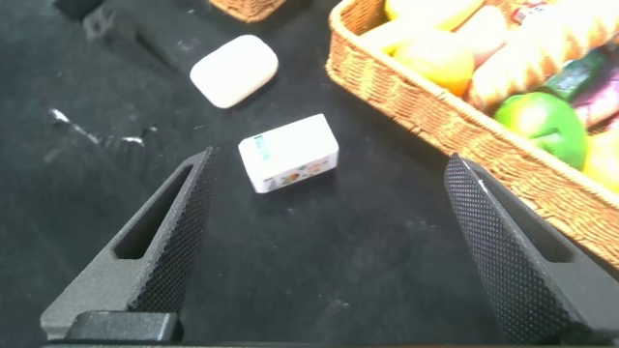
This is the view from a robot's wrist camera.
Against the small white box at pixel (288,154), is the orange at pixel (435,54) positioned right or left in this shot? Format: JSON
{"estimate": "right"}
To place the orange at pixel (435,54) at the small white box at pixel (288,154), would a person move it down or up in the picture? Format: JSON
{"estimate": "down"}
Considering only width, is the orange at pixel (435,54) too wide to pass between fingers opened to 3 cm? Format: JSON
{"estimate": true}
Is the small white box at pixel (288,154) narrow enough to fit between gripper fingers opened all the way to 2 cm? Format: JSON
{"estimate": false}
